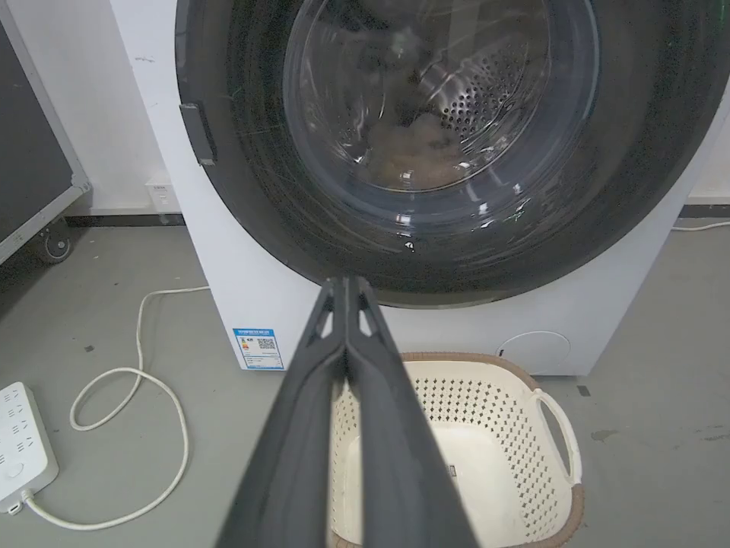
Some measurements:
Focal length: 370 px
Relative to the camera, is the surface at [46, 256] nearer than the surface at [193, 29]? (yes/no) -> no
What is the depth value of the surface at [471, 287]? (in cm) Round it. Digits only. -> 46
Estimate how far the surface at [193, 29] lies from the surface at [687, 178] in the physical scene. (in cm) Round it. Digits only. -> 53
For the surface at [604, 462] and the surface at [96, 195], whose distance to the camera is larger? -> surface at [96, 195]
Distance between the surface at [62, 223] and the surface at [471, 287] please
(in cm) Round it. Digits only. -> 117
